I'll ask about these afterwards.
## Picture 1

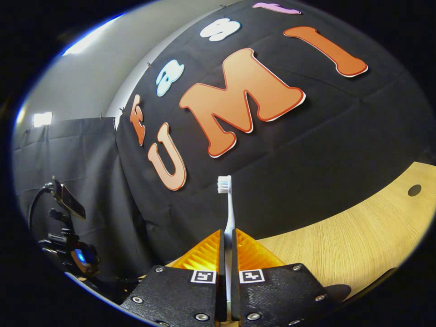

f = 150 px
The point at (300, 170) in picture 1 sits 14 inches from the camera.
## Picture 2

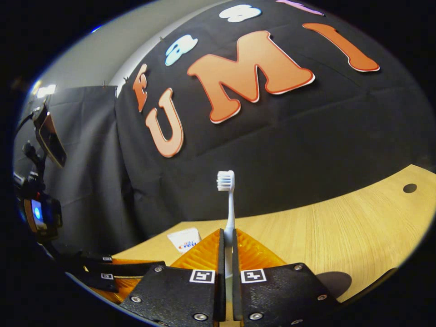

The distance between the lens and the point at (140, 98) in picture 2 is 30 inches.
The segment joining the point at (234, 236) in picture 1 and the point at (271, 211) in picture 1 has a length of 14 inches.
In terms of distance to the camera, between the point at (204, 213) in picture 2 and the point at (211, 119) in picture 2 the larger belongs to the point at (204, 213) in picture 2.
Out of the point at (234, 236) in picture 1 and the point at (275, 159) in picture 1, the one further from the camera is the point at (275, 159) in picture 1.
